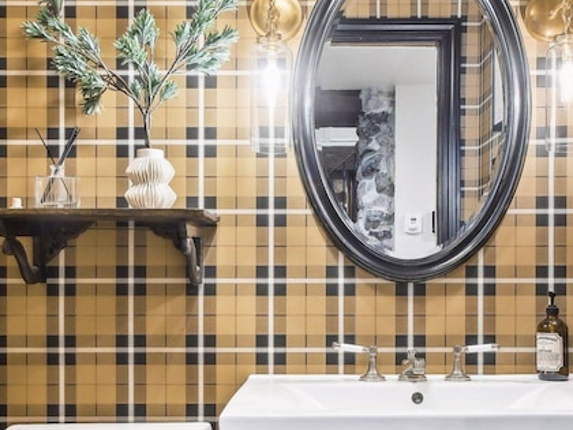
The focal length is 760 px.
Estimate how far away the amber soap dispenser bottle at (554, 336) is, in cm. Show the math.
Opposite edges: (551, 291), (552, 380)
Actual size ≈ 22.8 cm
Size in the image = √((552 - 551)² + (380 - 291)²) = 89 px
Distance from the camera = focal length · actual size / size in the image = 760 · 22.8 / 89 = 194.7 cm
